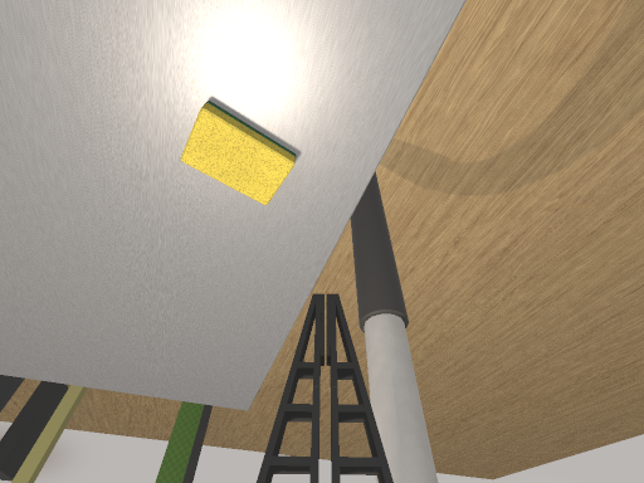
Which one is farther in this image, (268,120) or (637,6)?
(637,6)

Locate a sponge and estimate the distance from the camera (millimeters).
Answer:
(237, 154), 341 millimeters

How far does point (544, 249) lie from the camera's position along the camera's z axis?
60.74 inches

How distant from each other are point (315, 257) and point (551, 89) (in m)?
1.111

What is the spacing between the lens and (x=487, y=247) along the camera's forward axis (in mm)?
1538

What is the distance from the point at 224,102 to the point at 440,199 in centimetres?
120.0

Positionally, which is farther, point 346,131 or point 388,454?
point 388,454

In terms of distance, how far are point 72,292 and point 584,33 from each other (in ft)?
4.883

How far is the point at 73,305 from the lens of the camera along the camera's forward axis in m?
0.576

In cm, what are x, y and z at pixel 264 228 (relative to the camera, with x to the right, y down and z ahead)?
(-8.2, -1.9, 44.4)

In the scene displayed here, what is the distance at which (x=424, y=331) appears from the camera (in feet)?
6.734

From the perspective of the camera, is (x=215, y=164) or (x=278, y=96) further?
(x=215, y=164)

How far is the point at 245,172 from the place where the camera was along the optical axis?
0.357 meters

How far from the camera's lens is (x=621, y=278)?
65.92 inches

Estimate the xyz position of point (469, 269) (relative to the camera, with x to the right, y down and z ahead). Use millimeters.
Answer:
(786, 150, 1649)

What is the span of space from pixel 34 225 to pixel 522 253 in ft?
5.943

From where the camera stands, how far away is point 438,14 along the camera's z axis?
0.275m

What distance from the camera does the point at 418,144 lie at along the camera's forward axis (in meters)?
1.187
